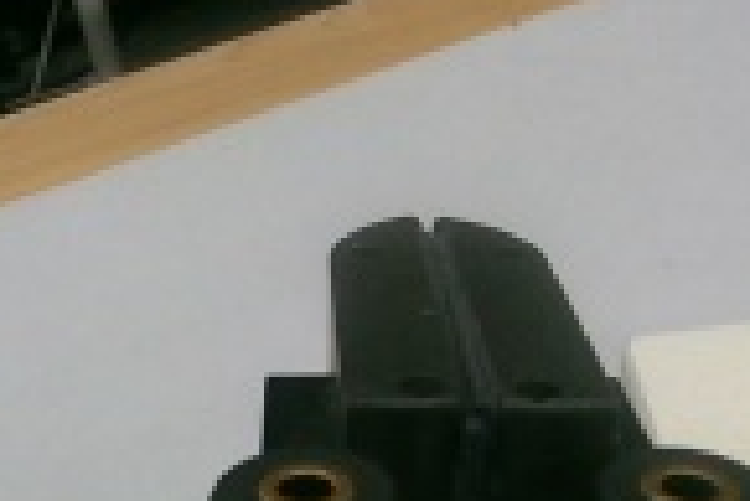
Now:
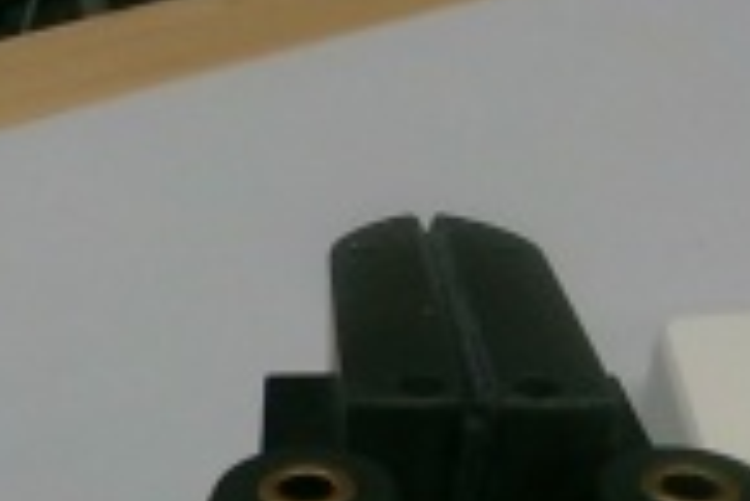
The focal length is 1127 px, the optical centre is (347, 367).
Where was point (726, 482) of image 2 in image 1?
on the gripper
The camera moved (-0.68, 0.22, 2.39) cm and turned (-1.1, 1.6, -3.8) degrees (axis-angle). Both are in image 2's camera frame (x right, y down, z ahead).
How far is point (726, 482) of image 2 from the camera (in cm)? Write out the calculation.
Same point in image 1: it moves with the camera, so can't triangulate
Depth by eye: about 7.8 cm
